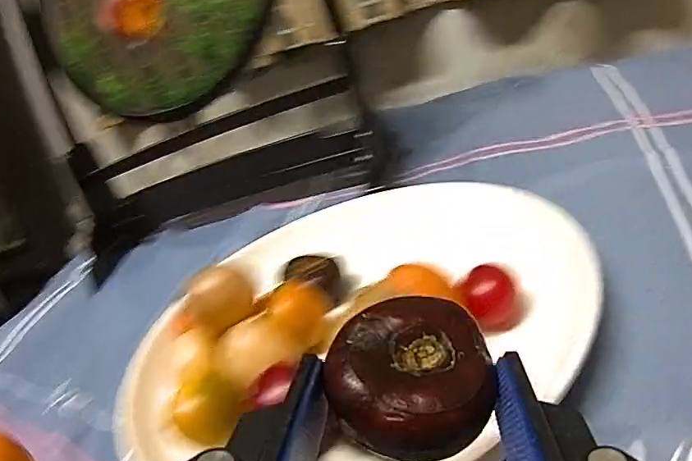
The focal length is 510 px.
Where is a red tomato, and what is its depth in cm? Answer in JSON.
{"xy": [491, 297], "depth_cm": 23.1}
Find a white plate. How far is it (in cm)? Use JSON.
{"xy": [454, 226], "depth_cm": 31.1}
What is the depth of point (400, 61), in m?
1.046
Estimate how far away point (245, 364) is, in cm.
22.4
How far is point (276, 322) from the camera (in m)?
0.244
